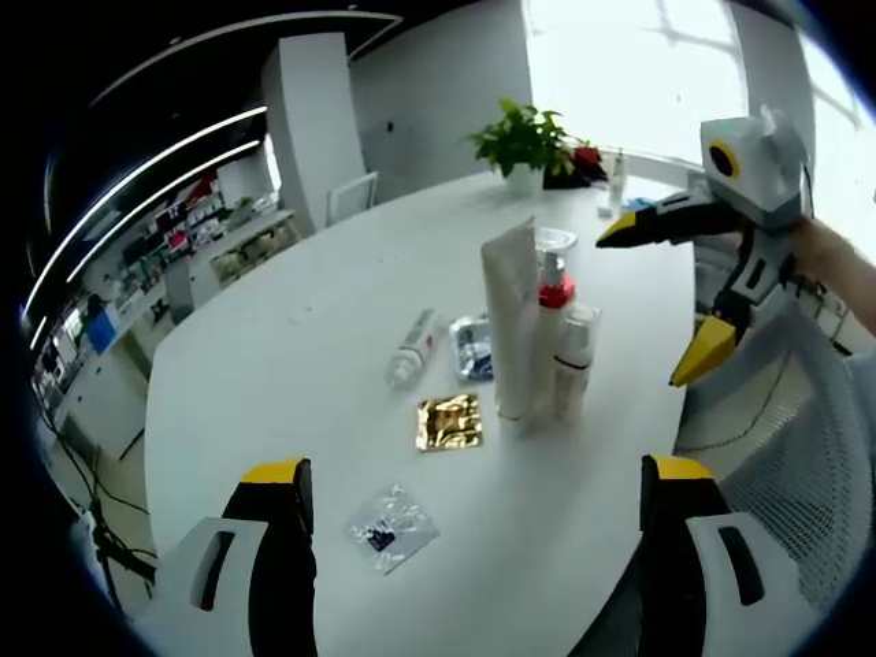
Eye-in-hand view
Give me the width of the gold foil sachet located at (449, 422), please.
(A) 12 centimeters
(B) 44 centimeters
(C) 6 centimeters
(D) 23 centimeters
C

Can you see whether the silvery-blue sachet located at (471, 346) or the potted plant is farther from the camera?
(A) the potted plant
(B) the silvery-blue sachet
A

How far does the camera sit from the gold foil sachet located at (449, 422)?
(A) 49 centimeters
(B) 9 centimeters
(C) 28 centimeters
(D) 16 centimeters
C

